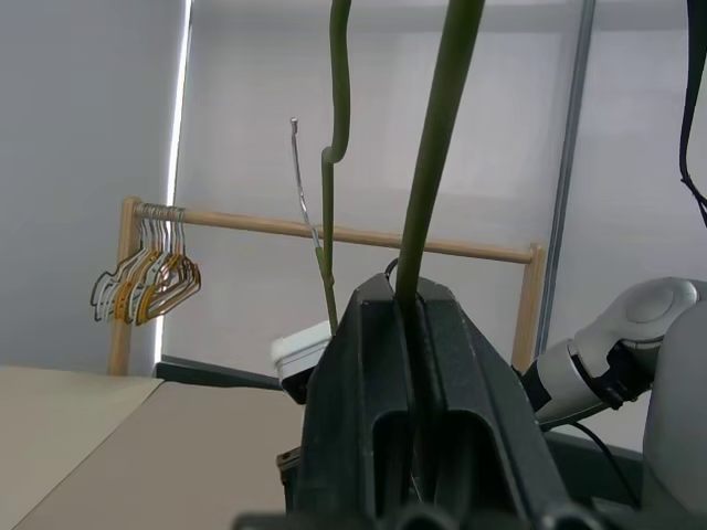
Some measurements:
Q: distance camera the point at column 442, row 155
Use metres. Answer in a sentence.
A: The point at column 442, row 155 lies at roughly 0.064m from the camera.
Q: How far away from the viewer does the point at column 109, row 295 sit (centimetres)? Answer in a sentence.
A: The point at column 109, row 295 is at a depth of 71.5cm.
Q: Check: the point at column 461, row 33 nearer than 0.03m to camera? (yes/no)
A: No
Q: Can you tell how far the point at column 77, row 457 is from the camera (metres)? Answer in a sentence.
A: The point at column 77, row 457 lies at roughly 0.535m from the camera.
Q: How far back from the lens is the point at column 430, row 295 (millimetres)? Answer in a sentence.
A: The range from the camera to the point at column 430, row 295 is 78mm.
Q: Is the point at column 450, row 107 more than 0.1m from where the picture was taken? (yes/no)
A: No
